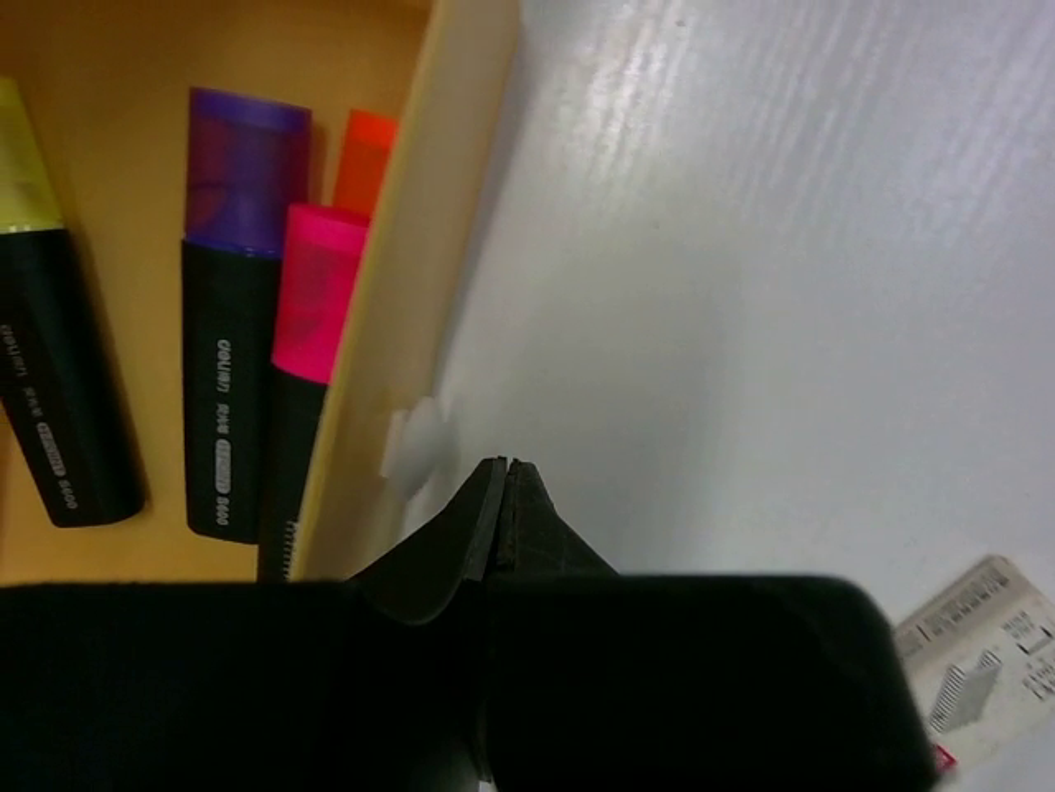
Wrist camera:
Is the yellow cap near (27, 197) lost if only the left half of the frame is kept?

no

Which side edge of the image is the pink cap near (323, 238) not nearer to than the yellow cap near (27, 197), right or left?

left

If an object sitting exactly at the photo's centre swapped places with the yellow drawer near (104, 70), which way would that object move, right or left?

left

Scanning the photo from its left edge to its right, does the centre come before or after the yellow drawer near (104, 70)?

after

